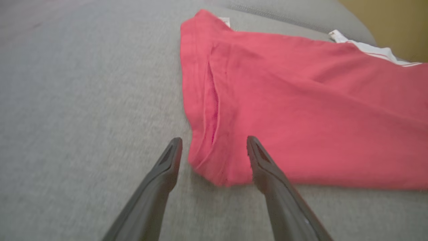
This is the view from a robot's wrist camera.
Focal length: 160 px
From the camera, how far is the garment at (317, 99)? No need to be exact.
The garment at (317, 99) sits about 16 cm away.
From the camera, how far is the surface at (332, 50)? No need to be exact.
The surface at (332, 50) sits about 23 cm away.
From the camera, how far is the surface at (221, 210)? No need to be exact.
The surface at (221, 210) sits about 10 cm away.
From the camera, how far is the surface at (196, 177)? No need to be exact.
The surface at (196, 177) sits about 11 cm away.
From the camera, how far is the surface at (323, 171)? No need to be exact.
The surface at (323, 171) sits about 12 cm away.
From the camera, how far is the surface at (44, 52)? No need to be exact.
The surface at (44, 52) sits about 16 cm away.
